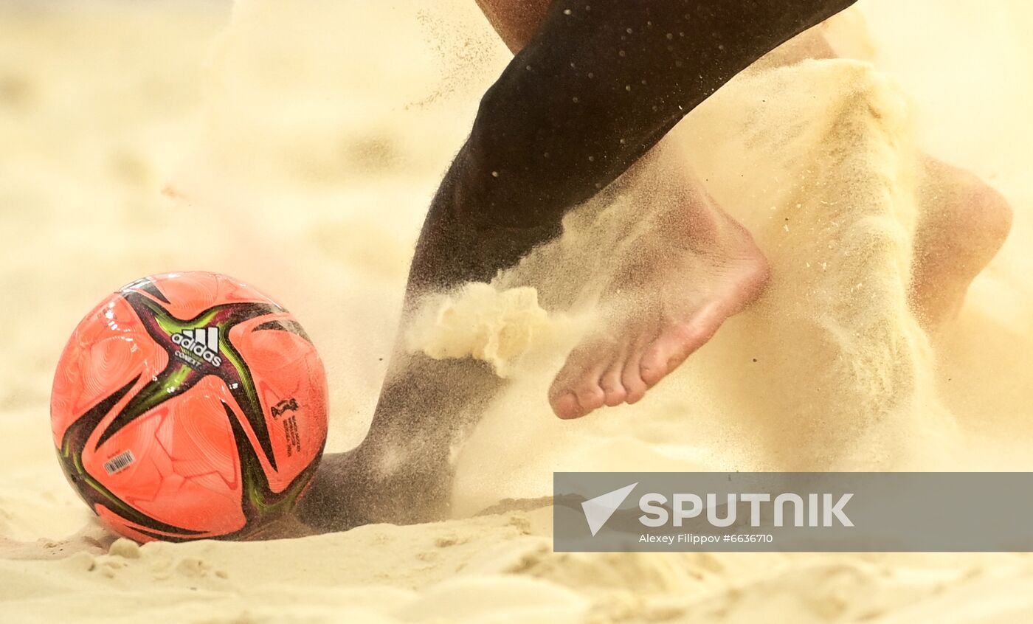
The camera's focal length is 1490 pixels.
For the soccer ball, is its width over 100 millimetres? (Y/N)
Y
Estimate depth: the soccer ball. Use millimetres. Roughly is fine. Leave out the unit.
1171
